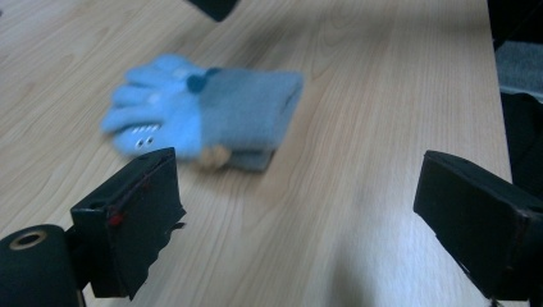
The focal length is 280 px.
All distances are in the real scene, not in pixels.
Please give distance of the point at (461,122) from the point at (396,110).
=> 41 millimetres
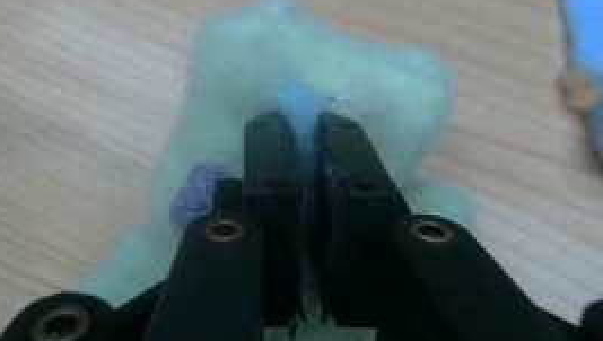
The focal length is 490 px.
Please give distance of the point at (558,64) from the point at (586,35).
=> 16 millimetres
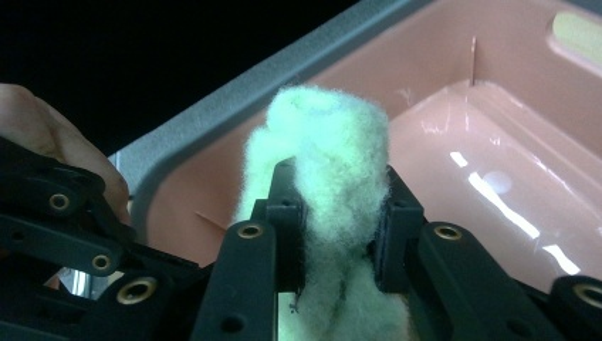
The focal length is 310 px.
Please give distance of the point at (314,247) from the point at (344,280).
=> 12 millimetres
